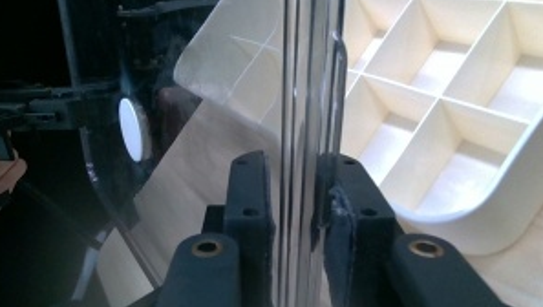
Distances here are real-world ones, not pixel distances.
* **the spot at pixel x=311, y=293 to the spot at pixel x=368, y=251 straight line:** 2 centimeters
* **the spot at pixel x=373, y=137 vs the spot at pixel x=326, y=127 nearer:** the spot at pixel x=326, y=127
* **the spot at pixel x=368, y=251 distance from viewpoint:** 8 centimeters
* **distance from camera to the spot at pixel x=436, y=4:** 25 centimeters
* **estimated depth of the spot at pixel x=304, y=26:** 8 centimeters
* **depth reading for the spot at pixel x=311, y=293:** 9 centimeters
